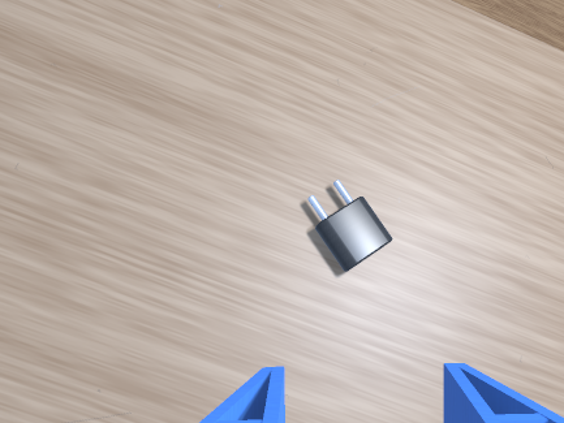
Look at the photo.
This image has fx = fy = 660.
The vector from the plug seen at (351,229) to point (0,199) has a length of 189 millimetres.
For point (410,81) versus point (0,199), the deeper object is point (410,81).
Point (410,81) lies at a distance from point (12,22) of about 245 millimetres.
Measured from the camera, the plug seen at (351,229) is 376 millimetres away.
In this image, the depth of point (12,22) is roughly 389 millimetres.
The estimated distance from point (358,223) to point (231,57) is 131 millimetres.
Relative to the camera, point (231,57) sits at a depth of 410 millimetres.
